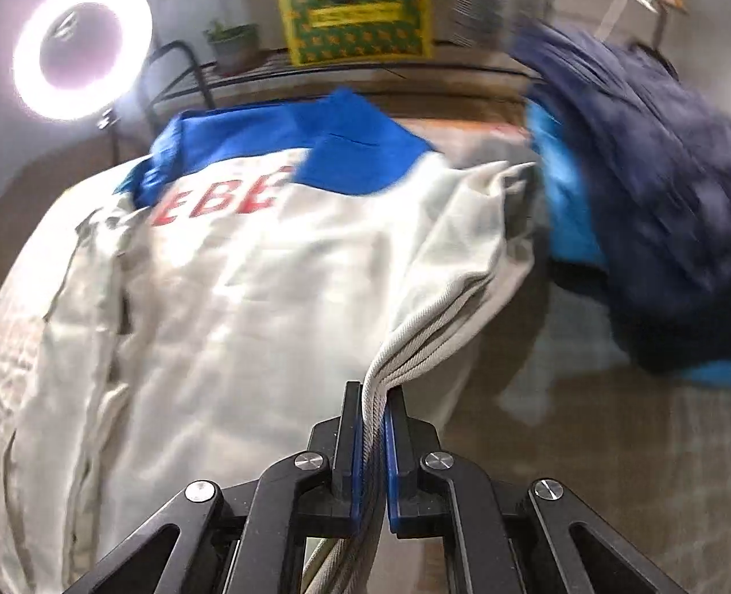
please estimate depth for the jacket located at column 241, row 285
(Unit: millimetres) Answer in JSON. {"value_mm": 239}
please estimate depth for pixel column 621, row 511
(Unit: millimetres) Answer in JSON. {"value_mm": 130}
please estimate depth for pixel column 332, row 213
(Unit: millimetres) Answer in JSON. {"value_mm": 251}
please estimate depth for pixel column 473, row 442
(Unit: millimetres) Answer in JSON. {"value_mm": 169}
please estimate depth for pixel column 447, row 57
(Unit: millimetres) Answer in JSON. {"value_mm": 704}
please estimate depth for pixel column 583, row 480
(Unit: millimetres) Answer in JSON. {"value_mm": 146}
